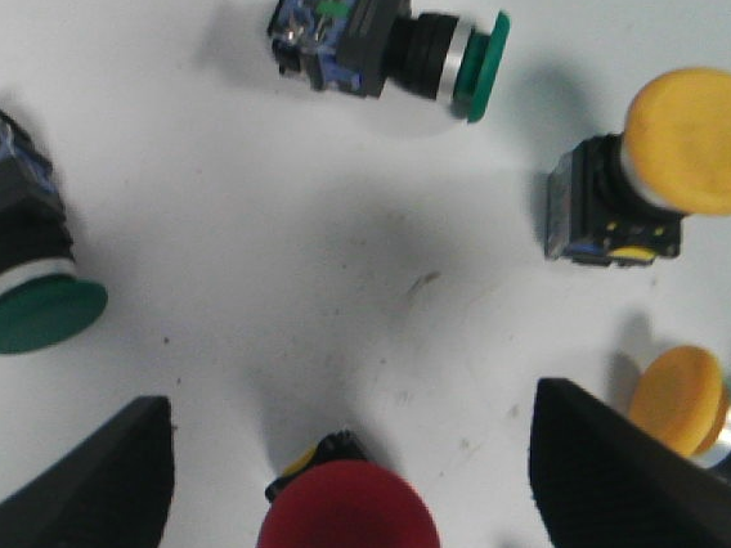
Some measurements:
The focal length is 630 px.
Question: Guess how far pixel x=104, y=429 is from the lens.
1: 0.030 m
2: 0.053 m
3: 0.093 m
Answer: 3: 0.093 m

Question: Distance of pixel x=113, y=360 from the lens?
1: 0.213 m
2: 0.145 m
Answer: 1: 0.213 m

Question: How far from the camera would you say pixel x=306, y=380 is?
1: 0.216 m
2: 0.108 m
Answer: 1: 0.216 m

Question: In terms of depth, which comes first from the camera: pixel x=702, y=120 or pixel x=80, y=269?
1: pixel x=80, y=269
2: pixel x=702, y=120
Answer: 2: pixel x=702, y=120

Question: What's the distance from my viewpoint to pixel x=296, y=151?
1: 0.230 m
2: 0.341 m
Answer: 1: 0.230 m

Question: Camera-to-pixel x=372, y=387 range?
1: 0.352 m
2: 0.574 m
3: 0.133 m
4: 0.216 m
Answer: 4: 0.216 m

